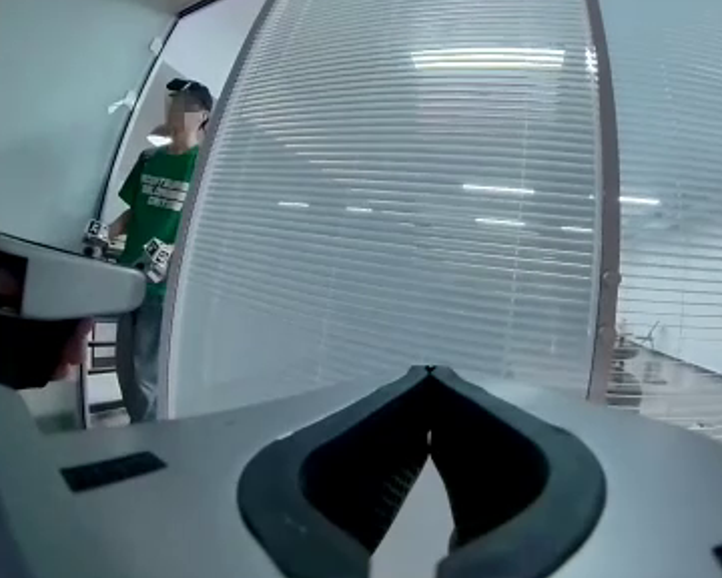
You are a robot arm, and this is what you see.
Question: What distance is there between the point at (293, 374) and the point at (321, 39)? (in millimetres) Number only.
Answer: 898

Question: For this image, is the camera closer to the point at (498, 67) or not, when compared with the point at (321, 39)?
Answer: yep

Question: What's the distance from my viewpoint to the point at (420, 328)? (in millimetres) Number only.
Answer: 570

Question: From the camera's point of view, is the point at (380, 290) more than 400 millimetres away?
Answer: yep

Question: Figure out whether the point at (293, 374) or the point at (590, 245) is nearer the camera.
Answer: point at (590, 245)

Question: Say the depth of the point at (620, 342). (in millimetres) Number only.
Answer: 413

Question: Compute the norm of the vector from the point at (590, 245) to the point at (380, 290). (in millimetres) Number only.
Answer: 405

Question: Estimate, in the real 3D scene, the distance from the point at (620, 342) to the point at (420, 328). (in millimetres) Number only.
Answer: 363

